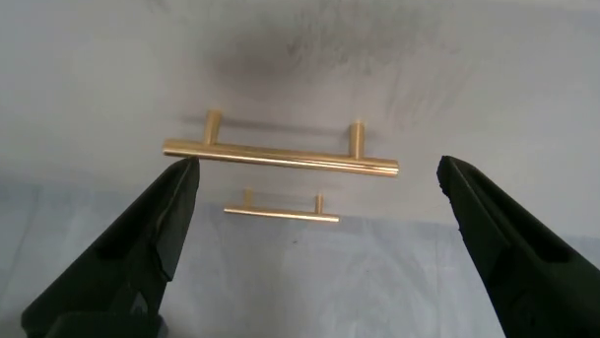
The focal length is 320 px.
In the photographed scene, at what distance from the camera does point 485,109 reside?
0.200 m

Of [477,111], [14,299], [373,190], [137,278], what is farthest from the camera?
[14,299]

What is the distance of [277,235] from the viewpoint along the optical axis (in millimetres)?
611

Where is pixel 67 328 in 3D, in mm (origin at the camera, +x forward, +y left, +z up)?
(64, 47, -33)

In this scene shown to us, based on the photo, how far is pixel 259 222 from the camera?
614 millimetres

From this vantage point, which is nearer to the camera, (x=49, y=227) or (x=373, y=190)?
(x=373, y=190)

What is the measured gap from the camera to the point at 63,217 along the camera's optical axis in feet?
1.939

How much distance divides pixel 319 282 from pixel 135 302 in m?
0.541

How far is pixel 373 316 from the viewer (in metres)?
0.579

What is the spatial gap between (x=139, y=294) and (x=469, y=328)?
2.193 ft

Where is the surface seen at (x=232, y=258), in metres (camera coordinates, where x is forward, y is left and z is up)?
(0.591, 0.125, -0.166)

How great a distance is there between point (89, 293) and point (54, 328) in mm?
12

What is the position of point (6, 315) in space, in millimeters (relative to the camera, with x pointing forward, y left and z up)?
(531, 495, -248)

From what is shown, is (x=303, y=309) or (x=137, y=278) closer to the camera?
(x=137, y=278)

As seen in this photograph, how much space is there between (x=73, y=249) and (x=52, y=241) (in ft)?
0.139

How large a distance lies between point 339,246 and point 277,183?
284 millimetres

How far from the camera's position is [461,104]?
7.72 inches

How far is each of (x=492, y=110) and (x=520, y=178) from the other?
160 millimetres

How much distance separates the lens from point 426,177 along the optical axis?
1.094ft

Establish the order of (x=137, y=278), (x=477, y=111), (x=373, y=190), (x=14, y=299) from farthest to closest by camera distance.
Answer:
(x=14, y=299) → (x=373, y=190) → (x=477, y=111) → (x=137, y=278)

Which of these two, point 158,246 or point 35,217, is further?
point 35,217

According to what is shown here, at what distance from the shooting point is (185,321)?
0.548m

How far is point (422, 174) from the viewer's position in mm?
323
